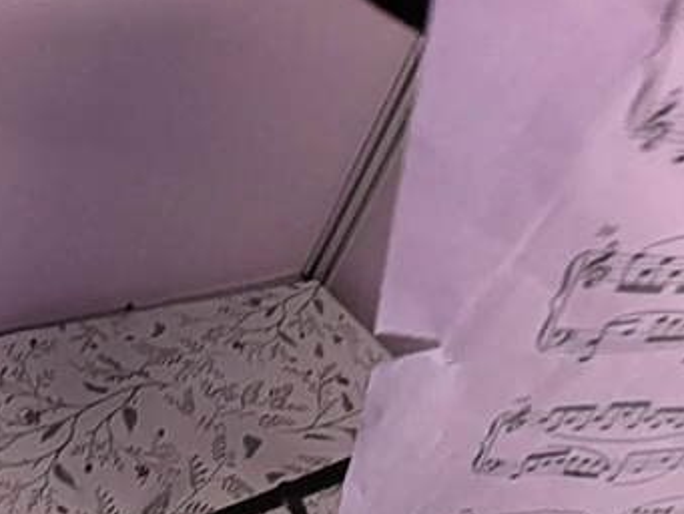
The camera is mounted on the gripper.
**Question:** Quick one: depth of the surface at (163, 109)? Use centimeters. Answer in a sentence.
**Answer:** The range from the camera to the surface at (163, 109) is 59.0 cm.

**Question:** Who is nearer to the camera, the surface at (574, 426) or the surface at (596, 239)? Answer in a sentence.
**Answer:** Depth-wise, of the surface at (574, 426) and the surface at (596, 239), the nearer is the surface at (596, 239).

**Question:** How far apart are the surface at (183, 53) and the surface at (251, 320) in real space, point to point? Use centimeters. Answer in a sentence.
**Answer:** The straight-line distance between the surface at (183, 53) and the surface at (251, 320) is 34.0 cm.

**Question:** Is it the surface at (251, 320) or the surface at (183, 53) that's farther from the camera? Answer in a sentence.
**Answer:** Given the surface at (251, 320) and the surface at (183, 53), the farther one from the lens is the surface at (251, 320).

**Question:** the depth at the surface at (55, 510)? Use centimeters. Answer in a sentence.
**Answer:** The z-distance from the camera to the surface at (55, 510) is 47.1 cm.

**Question:** Where along the depth axis is the surface at (534, 440), counting from the camera? Use centimeters. Answer in a sentence.
**Answer:** The estimated depth of the surface at (534, 440) from the camera is 16.5 cm.

